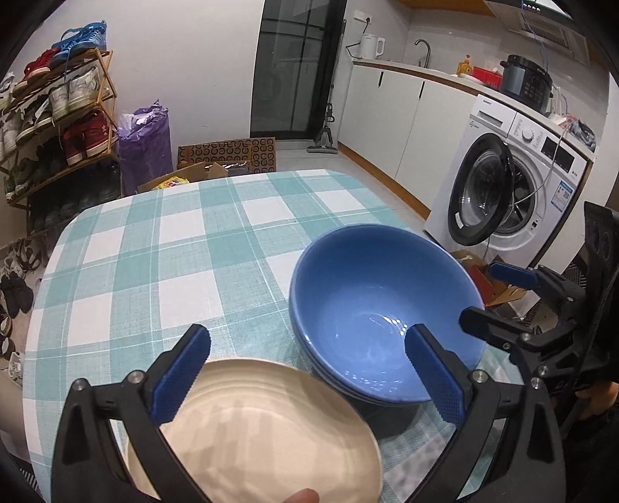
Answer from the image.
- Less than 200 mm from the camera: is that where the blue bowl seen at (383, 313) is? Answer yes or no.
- No.
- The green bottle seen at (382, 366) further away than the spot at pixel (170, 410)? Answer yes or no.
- I don't see any green bottle in this image.
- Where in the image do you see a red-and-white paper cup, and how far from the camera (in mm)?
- I don't see a red-and-white paper cup.
